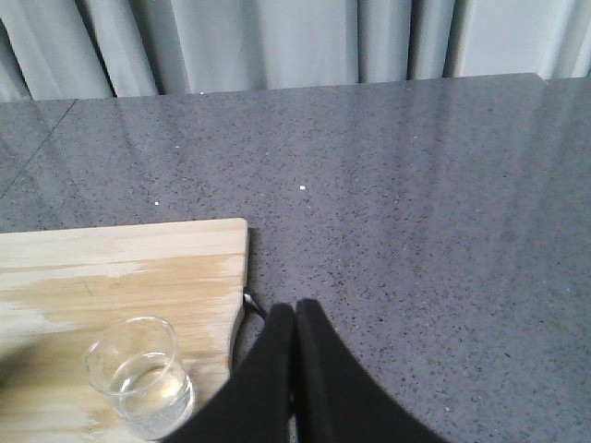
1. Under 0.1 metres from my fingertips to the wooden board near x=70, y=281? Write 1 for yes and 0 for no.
0
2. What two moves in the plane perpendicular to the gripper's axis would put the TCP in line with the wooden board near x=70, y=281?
left by 0.183 metres / down by 0.113 metres
